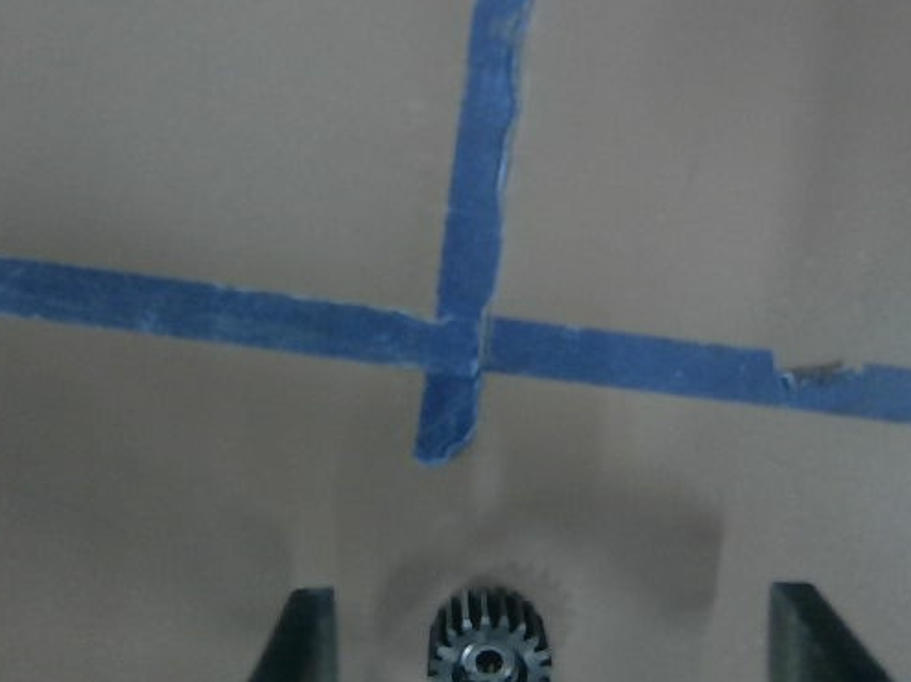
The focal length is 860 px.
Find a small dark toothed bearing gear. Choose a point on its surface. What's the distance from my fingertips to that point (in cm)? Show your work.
Where the fingertips would meet: pixel (548, 615), depth: about 16.0 cm
Small dark toothed bearing gear: pixel (487, 642), depth: about 14.8 cm
Ahead = object depth - fingertip depth = 14.8 - 16.0 = -1.2 cm
Right of the fingertips: about -1.2 cm
Down from the fingertips: about 0.0 cm
Distance = sqrt(ahead^2 + right^2 + down^2) = sqrt((-1.2)^2 + (-1.2)^2 + 0.0^2) = 1.7 cm
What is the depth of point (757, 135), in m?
0.14
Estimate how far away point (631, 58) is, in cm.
13.9
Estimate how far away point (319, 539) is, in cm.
15.4
